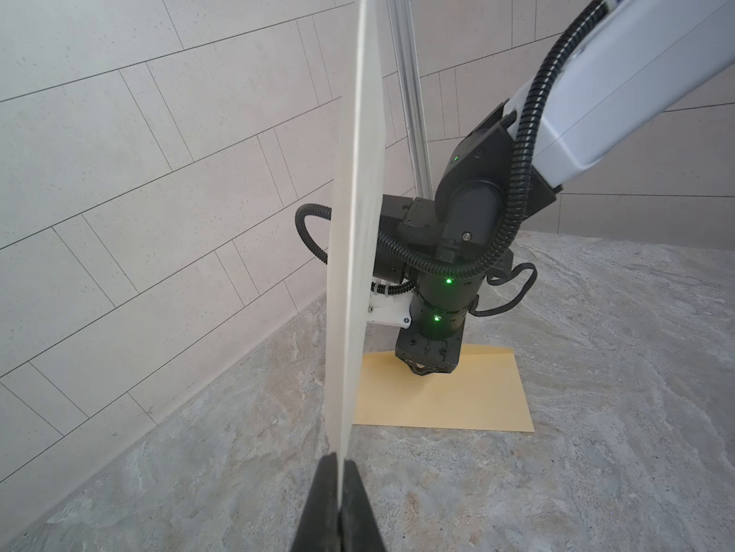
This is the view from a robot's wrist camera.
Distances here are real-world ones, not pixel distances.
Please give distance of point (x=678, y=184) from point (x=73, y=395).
100.3 centimeters.
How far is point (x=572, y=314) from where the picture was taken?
47.9 centimeters.
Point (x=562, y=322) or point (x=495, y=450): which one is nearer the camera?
Point (x=495, y=450).
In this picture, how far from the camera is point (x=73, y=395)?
41.5 centimeters.
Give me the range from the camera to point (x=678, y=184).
56.4 centimeters.
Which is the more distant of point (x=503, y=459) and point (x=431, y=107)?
Point (x=431, y=107).
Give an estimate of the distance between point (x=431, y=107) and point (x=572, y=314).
52.5 centimeters.
